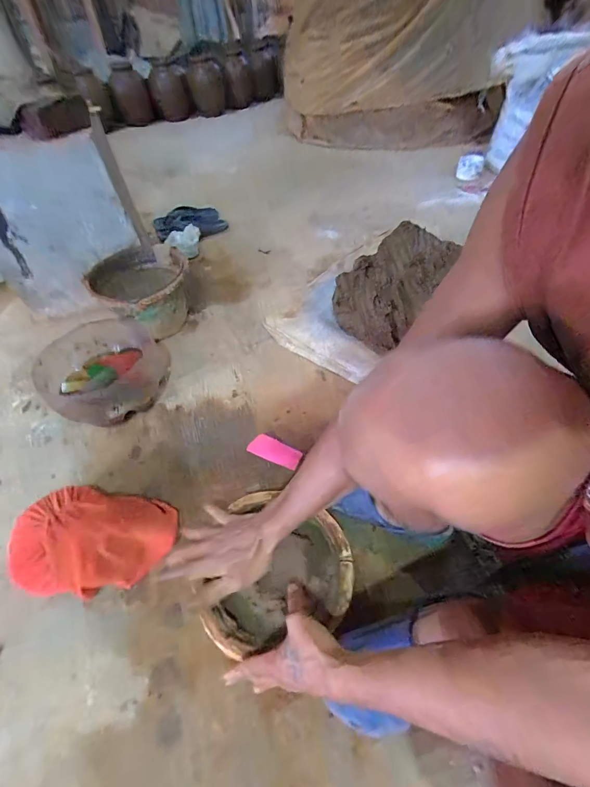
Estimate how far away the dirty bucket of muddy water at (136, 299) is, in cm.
90.5
